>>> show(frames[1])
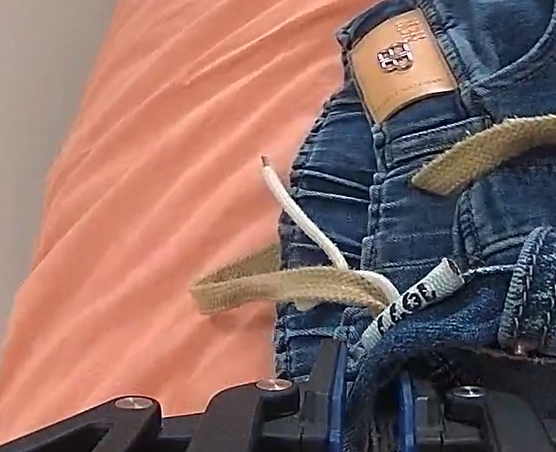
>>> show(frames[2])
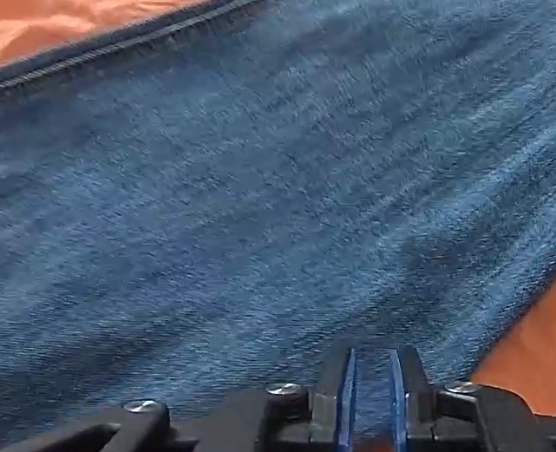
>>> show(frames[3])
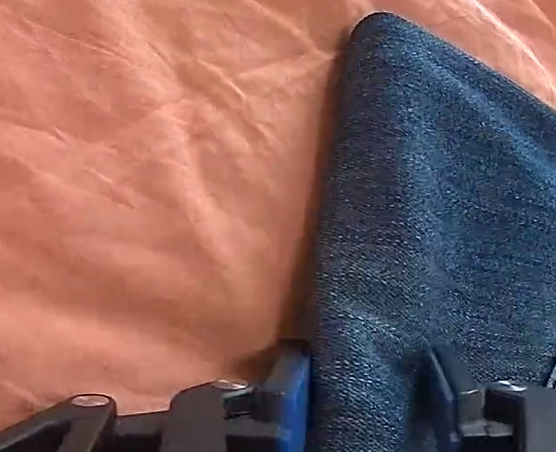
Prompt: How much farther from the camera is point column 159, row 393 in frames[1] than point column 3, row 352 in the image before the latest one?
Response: 12.0cm

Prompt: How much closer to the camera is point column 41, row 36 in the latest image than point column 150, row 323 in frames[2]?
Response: 8.6cm

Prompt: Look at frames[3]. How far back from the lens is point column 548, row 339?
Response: 16.4cm

